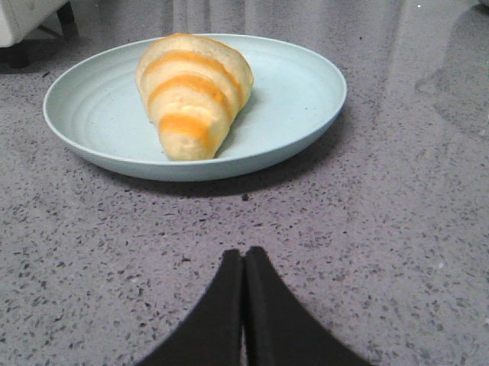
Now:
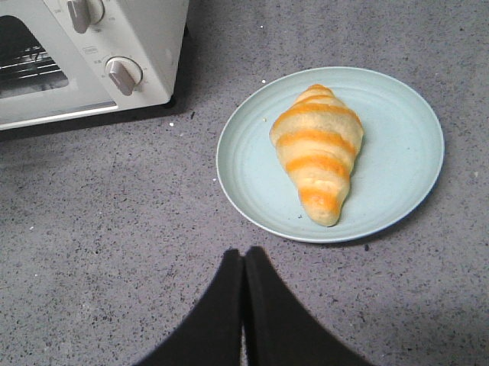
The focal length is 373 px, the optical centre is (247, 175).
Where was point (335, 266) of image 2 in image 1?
[195, 218]
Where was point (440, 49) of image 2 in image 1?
[341, 48]
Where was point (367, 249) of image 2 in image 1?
[245, 199]
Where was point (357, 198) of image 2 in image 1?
[240, 148]
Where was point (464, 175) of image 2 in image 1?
[371, 133]
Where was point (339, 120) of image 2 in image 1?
[224, 51]
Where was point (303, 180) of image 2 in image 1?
[166, 106]
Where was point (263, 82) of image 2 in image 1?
hidden
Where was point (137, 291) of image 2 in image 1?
out of view
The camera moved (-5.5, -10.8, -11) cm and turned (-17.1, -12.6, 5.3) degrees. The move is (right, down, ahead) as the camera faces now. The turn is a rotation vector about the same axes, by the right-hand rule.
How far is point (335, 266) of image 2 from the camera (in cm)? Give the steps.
Match in image 1: (195, 218)
Lens distortion: small
Corrected for the turn = (195, 218) rotated by (17.1, 12.6, -5.3) degrees = (277, 106)
Disparity in y = 106 - 266 = -160 px
Pixels from centre = 106 - 175 = -69 px
Depth = (focal length * move down - pixels from centre * move ahead) / disparity = (373 * (-10.8) - (-69) * (-11)) / (-160) = (-4028.4 - 759) / (-160) = -4787.4 / (-160) = 29.9 cm
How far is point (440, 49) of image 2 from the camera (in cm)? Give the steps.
Match in image 1: (341, 48)
Lens distortion: small
Corrected for the turn = (341, 48) rotated by (17.1, 12.6, -5.3) degrees = (441, -131)
Disparity in y = -131 - 49 = -180 px
Pixels from centre = -131 - 175 = -306 px
Depth = (focal length * move down - pixels from centre * move ahead) / disparity = (373 * (-10.8) - (-306) * (-11)) / (-180) = (-4028.4 - 3366) / (-180) = -7394.4 / (-180) = 41.1 cm
